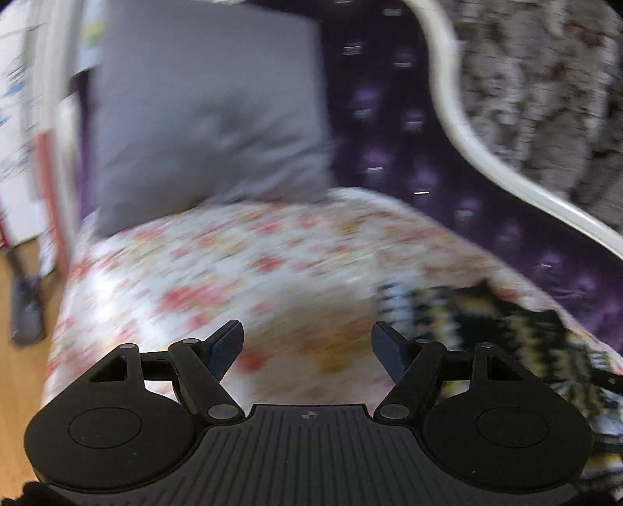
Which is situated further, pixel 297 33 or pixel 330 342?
pixel 297 33

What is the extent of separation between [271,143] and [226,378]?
0.282 m

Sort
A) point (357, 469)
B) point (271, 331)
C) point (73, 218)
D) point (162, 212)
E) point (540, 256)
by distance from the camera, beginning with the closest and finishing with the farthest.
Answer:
point (357, 469) → point (271, 331) → point (162, 212) → point (540, 256) → point (73, 218)

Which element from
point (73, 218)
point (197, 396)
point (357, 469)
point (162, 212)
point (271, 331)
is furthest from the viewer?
point (73, 218)

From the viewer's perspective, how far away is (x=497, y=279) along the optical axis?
39.8 cm

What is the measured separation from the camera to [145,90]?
0.250 meters

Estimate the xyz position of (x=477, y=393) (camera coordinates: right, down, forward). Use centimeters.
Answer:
(4.4, 3.5, 6.1)

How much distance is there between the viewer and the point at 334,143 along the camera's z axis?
51.8cm

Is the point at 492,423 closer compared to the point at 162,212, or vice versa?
the point at 492,423

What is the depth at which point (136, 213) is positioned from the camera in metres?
0.284

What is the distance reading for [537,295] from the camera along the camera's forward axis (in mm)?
385

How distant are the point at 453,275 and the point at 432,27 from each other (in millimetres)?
479

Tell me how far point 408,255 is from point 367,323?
0.156 metres

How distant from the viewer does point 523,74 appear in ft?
1.098

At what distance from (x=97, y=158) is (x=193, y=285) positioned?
196 millimetres

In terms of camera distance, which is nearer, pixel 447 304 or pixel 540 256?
pixel 447 304

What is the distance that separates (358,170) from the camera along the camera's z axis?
20.78 inches

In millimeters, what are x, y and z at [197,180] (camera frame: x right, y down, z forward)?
(-128, -93, 313)

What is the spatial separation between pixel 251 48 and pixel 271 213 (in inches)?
9.11

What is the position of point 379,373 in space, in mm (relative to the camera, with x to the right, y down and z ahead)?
(59, 93, 220)

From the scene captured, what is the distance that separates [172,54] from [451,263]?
469 millimetres

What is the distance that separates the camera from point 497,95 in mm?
385

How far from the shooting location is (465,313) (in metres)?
0.301
